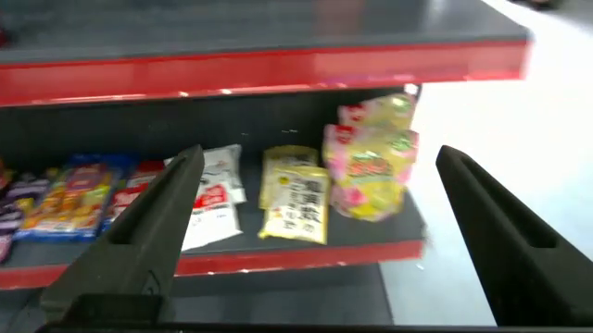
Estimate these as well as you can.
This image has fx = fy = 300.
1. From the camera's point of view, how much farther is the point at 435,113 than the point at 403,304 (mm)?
666
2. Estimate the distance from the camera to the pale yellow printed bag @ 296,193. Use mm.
686
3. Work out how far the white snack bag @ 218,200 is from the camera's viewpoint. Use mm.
659
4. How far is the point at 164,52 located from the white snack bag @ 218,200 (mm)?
404
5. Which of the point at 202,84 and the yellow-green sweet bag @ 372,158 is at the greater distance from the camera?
yellow-green sweet bag @ 372,158
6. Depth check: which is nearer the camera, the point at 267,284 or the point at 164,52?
point at 164,52
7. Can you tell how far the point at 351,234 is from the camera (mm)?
643
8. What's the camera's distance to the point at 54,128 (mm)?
722
